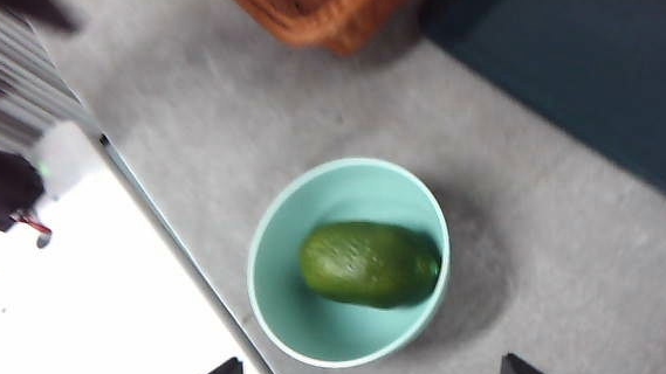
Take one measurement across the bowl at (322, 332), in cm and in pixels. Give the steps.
Physical size ≈ 12.0 cm
Edges: (348, 159), (348, 366)
Size in the image = 366 - 159 = 207 px
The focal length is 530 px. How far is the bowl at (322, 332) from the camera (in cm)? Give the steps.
Distance from the camera = focal length × physical size / size in the image = 530 × 12.0 / 207 = 30.7 cm
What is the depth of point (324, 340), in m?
0.309
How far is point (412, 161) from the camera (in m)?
0.358
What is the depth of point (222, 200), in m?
0.408
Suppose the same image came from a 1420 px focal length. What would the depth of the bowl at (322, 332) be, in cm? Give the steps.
Distance from the camera = focal length × physical size / size in the image = 1420 × 12.0 / 207 = 82.3 cm
